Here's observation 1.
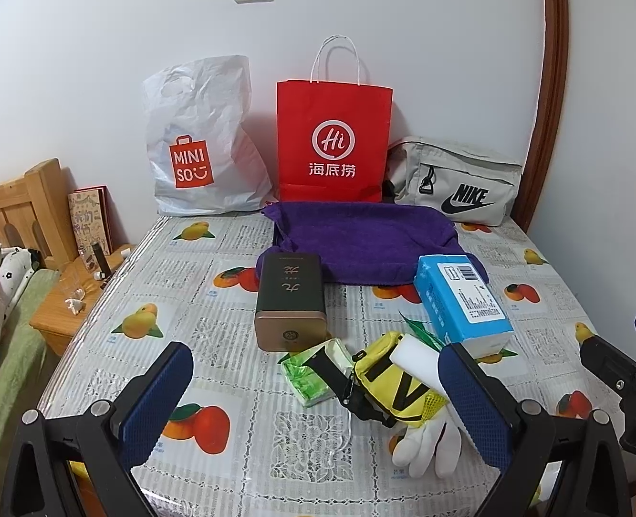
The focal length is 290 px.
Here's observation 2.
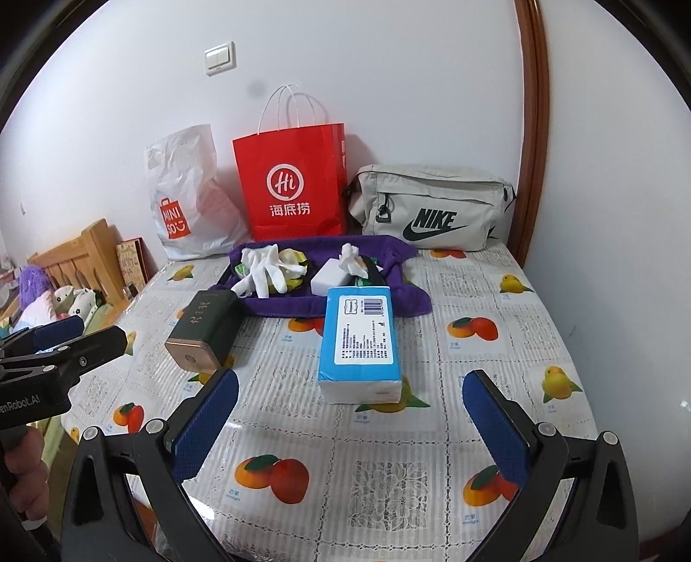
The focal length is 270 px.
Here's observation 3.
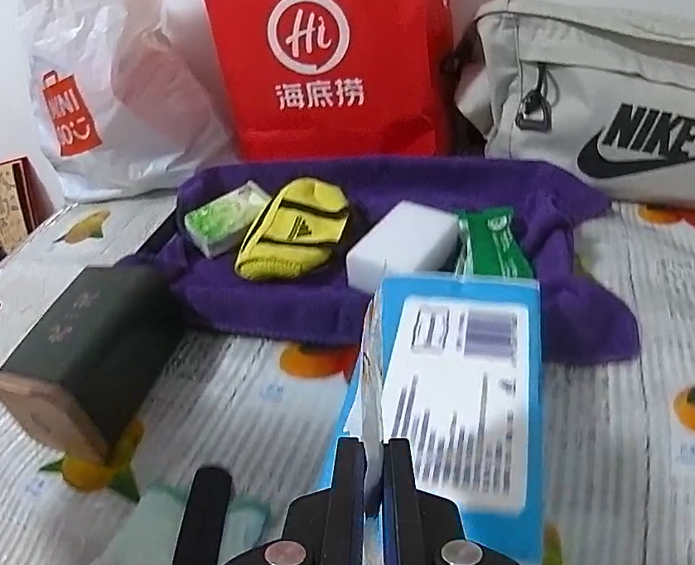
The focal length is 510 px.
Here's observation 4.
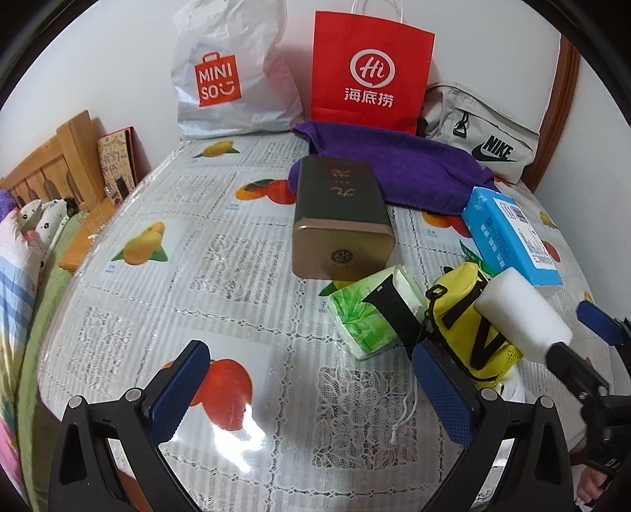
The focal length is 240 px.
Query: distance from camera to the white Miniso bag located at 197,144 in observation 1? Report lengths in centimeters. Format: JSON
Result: {"answer_cm": 47.2}
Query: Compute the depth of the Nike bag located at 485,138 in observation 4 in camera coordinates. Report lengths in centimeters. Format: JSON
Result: {"answer_cm": 36.7}
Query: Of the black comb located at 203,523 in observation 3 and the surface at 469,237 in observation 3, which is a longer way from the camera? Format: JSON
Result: {"answer": "surface at 469,237 in observation 3"}
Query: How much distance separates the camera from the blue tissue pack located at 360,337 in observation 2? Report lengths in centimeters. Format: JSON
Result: {"answer_cm": 30.7}
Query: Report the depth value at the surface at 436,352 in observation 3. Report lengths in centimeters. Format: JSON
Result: {"answer_cm": 23.2}
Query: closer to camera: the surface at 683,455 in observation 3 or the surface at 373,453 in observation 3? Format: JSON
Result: {"answer": "surface at 373,453 in observation 3"}
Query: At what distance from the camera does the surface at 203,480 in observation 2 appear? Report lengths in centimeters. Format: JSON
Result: {"answer_cm": 21.1}
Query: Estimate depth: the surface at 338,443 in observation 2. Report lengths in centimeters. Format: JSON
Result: {"answer_cm": 25.9}
